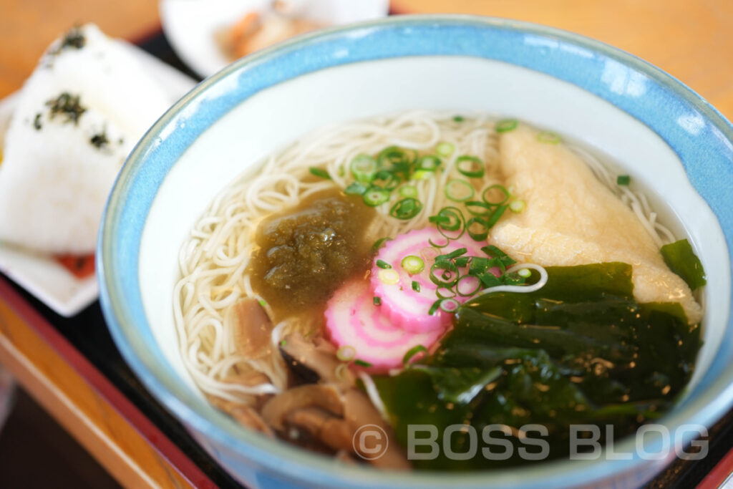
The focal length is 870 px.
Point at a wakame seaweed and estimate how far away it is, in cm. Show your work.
Location: (545, 366)
Endpoints: (389, 412), (698, 326)
Span in the image = sqrt((698 - 389)^2 + (412 - 326)^2) = 321 px
Actual span ≈ 8.6 cm
Depth = focal length * actual span / span in the image = 870 * 8.6 / 321 = 23.3 cm
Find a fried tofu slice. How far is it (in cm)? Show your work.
Location: (578, 220)
Endpoints: (500, 158), (701, 316)
Span in the image = sqrt((701 - 500)^2 + (316 - 158)^2) = 256 px
Actual span ≈ 8.1 cm
Depth = focal length * actual span / span in the image = 870 * 8.1 / 256 = 27.5 cm
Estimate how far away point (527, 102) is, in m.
0.299
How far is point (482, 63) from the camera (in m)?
0.291
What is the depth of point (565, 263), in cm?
26.3
